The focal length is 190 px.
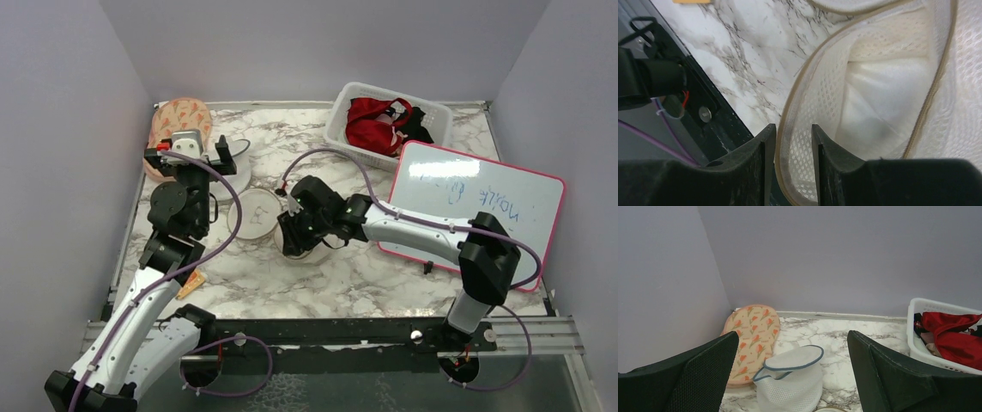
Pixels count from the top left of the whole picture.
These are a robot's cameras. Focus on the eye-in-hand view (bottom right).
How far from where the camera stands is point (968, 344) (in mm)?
440

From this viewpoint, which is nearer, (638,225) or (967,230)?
(638,225)

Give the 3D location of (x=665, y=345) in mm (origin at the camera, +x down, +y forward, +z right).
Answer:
(79, 428, -317)

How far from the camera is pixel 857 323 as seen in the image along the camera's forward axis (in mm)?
684

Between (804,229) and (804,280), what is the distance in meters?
0.172

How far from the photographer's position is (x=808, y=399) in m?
0.424

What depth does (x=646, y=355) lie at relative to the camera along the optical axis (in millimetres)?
381

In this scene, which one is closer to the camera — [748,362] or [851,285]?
[748,362]

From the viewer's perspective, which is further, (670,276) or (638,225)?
(670,276)

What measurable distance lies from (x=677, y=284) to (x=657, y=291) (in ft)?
0.196

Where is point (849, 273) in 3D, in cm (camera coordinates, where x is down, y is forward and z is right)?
(-12.6, 61.8, 15.8)

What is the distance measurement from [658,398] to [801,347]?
494mm

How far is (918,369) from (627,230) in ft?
1.574

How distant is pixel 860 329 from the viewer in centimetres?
66.0

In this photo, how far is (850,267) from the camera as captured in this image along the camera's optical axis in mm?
604

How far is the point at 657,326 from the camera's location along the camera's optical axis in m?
0.408

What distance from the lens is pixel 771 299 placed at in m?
0.717

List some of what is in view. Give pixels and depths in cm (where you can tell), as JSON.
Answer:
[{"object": "orange-patterned pouch", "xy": [751, 335], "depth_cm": 60.6}, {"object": "red garment", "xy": [952, 335], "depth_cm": 47.2}, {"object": "white-and-grey mesh pouch", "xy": [789, 382]}]
